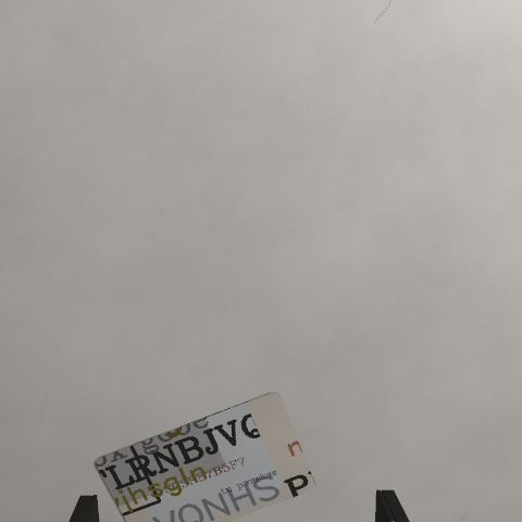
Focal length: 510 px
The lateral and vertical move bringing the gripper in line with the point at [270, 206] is 1.3cm right and 10.2cm up.
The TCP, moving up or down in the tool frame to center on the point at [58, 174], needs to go 11.5cm up.
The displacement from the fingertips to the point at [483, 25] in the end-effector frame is 8.8cm right, 16.7cm up and 3.9cm forward.
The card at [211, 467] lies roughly 4.8cm from the fingertips.
